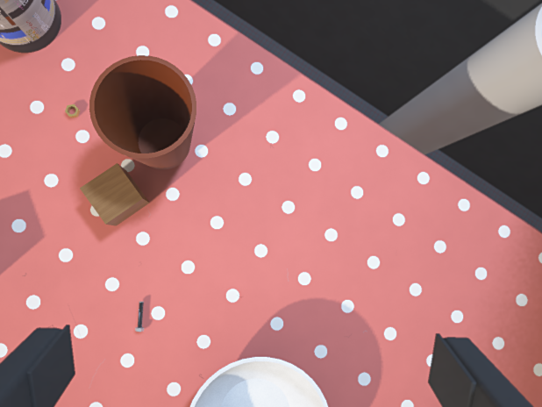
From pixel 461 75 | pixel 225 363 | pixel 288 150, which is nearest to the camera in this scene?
pixel 225 363

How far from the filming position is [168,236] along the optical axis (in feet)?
1.144

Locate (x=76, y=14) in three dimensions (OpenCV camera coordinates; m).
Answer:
(-0.168, -0.163, 0.357)

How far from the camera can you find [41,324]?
32.9cm

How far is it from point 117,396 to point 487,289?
33.3 centimetres

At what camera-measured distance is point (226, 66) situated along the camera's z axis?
369mm

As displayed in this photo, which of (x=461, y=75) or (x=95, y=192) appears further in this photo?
(x=461, y=75)

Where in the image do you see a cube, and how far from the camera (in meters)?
(114,195), 0.313 meters

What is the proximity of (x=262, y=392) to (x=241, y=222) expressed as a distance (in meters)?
0.143

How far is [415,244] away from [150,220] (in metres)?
0.234

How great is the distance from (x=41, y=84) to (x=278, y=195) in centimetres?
22.2

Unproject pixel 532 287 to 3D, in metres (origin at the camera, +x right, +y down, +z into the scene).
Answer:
(0.239, 0.077, 0.386)

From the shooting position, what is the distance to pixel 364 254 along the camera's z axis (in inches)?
14.53

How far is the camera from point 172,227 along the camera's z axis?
350 millimetres

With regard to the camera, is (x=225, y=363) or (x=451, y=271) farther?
(x=451, y=271)

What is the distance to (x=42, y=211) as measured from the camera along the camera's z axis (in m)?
0.337

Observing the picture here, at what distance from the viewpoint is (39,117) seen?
1.129 feet

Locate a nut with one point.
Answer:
(68,110)

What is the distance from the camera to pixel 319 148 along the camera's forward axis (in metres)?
0.373

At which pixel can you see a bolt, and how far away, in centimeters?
(140, 317), 33.5 centimeters

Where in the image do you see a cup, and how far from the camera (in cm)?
[145,110], 33.1 cm
